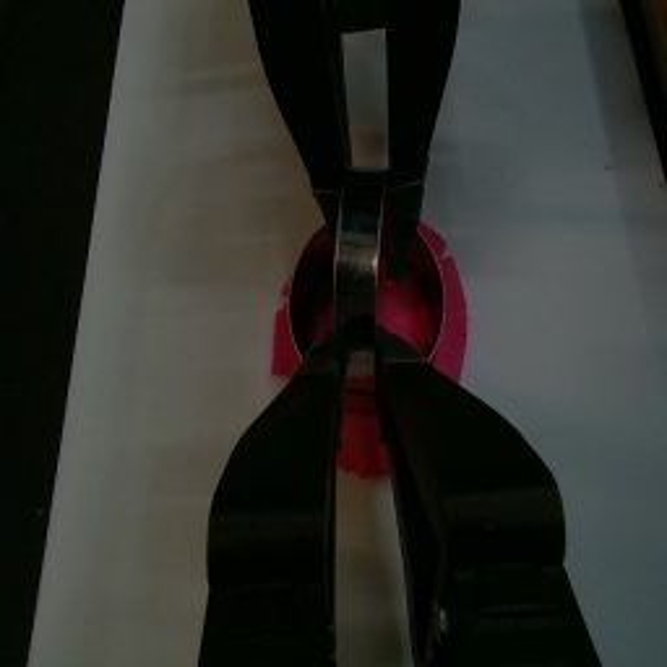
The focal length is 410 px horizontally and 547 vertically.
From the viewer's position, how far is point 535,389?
15.1 cm

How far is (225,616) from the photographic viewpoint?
0.07m

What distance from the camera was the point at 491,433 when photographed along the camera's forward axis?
8.8cm

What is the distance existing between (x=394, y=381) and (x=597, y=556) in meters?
0.09

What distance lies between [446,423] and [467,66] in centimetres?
13.9

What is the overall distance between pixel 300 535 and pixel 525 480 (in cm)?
4.1

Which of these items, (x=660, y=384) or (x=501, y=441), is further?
(x=660, y=384)

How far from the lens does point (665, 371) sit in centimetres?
14.9

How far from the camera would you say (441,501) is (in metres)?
0.07

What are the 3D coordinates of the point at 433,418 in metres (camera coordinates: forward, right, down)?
(0.095, 0.024, 0.015)

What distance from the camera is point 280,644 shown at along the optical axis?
0.06m

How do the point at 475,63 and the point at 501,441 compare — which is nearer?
the point at 501,441

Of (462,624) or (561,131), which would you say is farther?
(561,131)

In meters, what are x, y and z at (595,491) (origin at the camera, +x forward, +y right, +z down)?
(0.144, 0.094, 0.042)

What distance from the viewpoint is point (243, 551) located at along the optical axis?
0.07 m

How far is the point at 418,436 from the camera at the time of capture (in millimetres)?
89
